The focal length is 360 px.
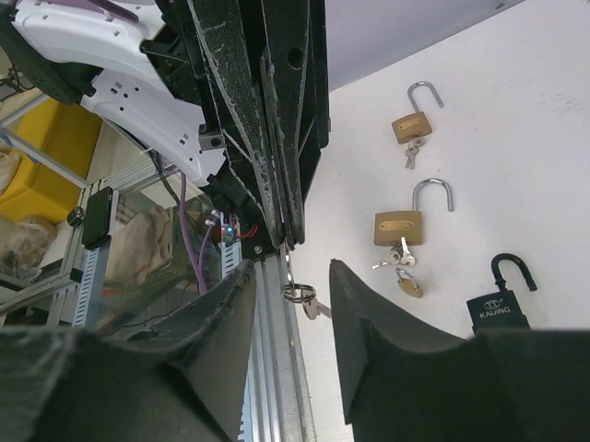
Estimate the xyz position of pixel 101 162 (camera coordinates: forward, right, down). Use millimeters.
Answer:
(2736, -1494, -469)

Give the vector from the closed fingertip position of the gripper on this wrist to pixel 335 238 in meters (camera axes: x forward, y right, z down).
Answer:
(0.423, 0.063, 0.007)

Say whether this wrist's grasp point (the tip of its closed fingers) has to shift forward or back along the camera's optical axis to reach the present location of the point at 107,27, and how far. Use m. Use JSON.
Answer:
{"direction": "forward", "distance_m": 0.172}

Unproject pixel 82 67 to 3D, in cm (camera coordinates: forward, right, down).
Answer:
(42.3, -25.5, -18.6)

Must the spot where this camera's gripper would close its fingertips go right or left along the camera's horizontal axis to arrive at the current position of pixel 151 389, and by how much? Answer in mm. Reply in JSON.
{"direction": "left", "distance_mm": 19}

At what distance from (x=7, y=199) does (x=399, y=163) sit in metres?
2.566

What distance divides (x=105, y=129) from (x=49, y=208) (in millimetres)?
924

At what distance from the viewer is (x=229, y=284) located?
11.1cm

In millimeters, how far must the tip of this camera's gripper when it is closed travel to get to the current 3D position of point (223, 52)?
97

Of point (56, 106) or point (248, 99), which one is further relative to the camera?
point (56, 106)

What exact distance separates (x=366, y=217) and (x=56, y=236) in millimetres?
2567

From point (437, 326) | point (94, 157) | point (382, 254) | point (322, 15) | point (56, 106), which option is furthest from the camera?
point (94, 157)

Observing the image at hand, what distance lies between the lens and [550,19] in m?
0.607

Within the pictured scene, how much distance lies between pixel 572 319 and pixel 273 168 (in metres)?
0.415

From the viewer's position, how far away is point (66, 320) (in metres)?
0.752

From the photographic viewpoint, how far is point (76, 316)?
2.456 feet

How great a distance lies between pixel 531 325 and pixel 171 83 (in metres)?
0.456

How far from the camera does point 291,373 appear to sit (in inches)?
19.60

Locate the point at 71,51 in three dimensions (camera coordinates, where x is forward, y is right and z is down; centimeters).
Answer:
(35.9, -22.8, -17.5)

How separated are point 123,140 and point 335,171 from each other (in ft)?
8.518

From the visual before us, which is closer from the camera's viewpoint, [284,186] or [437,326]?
[284,186]

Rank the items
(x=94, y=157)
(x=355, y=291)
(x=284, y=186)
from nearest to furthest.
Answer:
(x=355, y=291) → (x=284, y=186) → (x=94, y=157)

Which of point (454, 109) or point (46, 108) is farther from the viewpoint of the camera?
point (46, 108)

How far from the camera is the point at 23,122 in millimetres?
2646

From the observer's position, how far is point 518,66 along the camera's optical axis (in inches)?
23.11

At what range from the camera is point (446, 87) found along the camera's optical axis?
63.0 centimetres

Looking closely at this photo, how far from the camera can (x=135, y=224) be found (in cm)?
107.9
